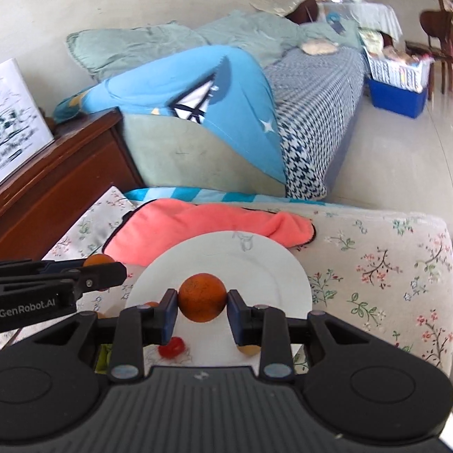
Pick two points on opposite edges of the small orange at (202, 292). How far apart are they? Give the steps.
Physical size ~ 2.6 cm
Edge pixels: (202, 273), (202, 322)
Size in pixels = 322 - 273 = 49 px
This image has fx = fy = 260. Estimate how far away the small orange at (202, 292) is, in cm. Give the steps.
Distance from the camera = focal length * physical size / size in pixels = 260 * 2.6 / 49 = 13.8 cm
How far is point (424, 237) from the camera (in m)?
0.24
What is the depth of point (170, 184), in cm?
52.8
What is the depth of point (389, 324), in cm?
19.3
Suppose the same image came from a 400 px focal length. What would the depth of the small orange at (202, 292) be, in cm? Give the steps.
Distance from the camera = focal length * physical size / size in pixels = 400 * 2.6 / 49 = 21.2 cm
